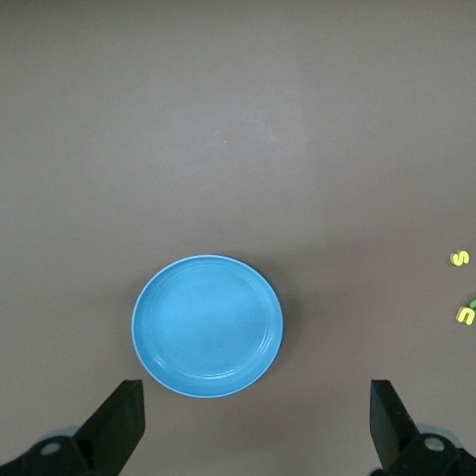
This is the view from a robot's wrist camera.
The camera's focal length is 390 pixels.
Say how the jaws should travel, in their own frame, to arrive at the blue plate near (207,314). left by 9.3 centimeters / down by 6.9 centimeters / forward by 35.9 centimeters
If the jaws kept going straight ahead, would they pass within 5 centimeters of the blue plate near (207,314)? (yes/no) no
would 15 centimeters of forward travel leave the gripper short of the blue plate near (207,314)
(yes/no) yes
